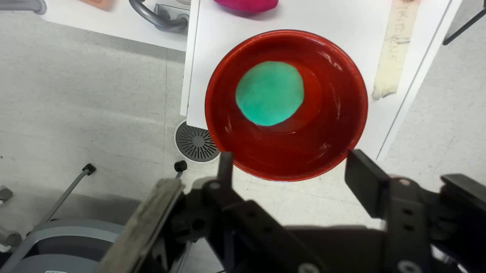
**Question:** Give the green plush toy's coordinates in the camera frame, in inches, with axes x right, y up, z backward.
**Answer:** (1.3, 2.4, -12.9)

